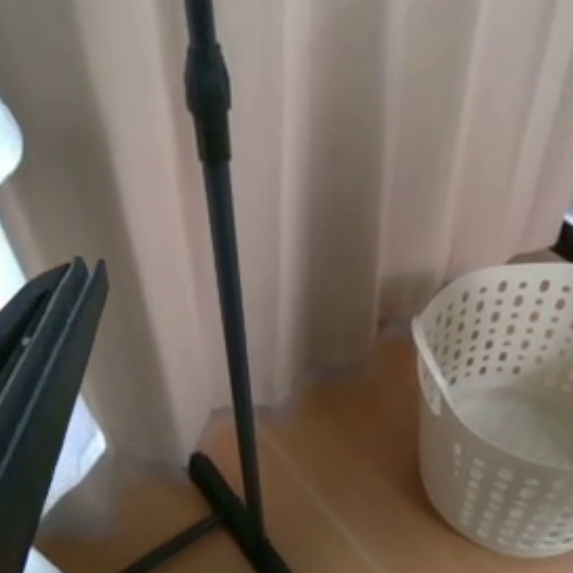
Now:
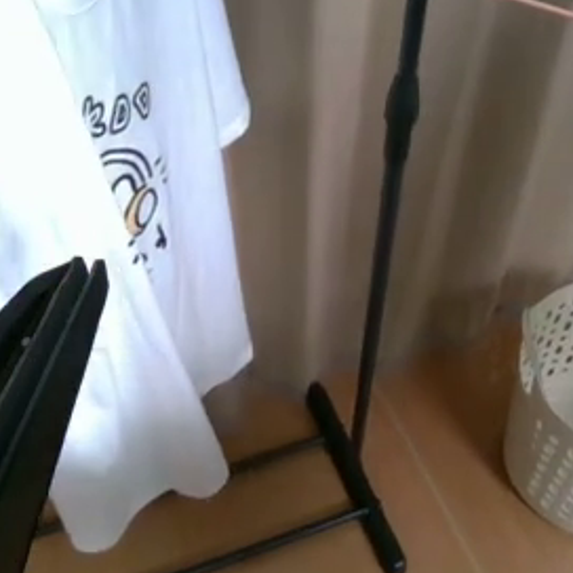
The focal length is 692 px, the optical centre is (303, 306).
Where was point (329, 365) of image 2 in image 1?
[206, 427]
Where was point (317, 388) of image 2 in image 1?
[199, 458]
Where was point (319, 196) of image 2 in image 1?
[143, 234]
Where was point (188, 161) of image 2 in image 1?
out of view
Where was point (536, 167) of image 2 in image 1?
[389, 158]
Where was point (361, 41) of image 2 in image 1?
[153, 34]
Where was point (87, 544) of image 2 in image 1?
out of view
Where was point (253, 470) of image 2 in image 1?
out of view
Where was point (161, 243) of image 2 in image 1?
out of view
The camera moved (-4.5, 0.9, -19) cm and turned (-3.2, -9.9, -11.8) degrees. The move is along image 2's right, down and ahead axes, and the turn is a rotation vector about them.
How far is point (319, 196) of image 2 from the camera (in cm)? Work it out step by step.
In image 1: (143, 234)
Lens distortion: small
With the camera's turn undone = (143, 234) rotated by (3.2, 9.9, 11.8) degrees = (285, 178)
Disparity in x = 285 − 319 = -34 px
Pixels from centre = 285 − 303 = -18 px
Depth = (focal length × move right − pixels from centre × move ahead) ÷ disparity = (692 × (-4.5) − (-18) × (-19)) ÷ (-34) = (-3114 − 342) ÷ (-34) = -3456 ÷ (-34) = 101.6 cm
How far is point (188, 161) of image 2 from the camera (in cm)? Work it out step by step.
In image 1: out of view, so can't triangulate
Depth ≈ 76.3 cm
